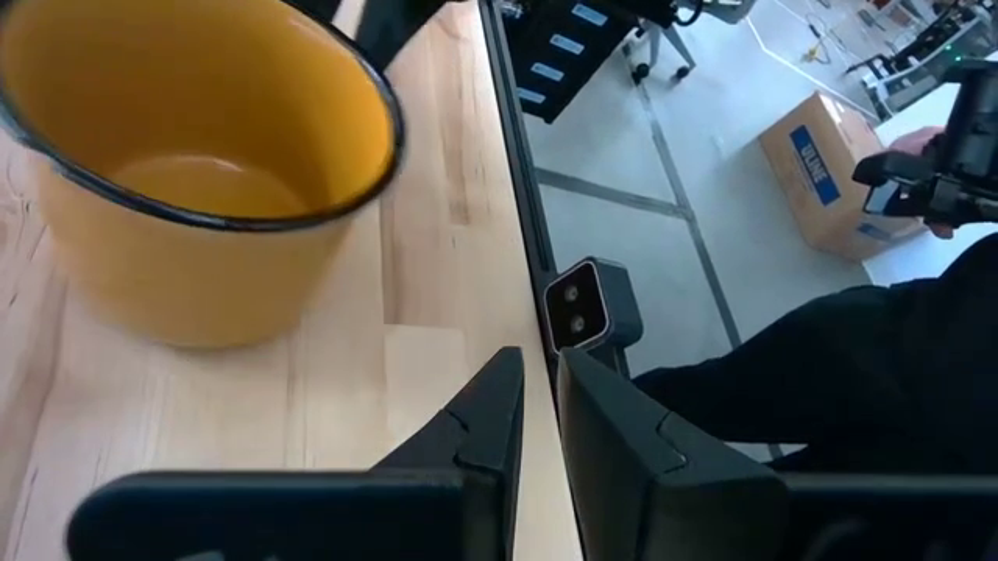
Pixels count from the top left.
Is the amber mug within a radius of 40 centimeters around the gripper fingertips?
yes
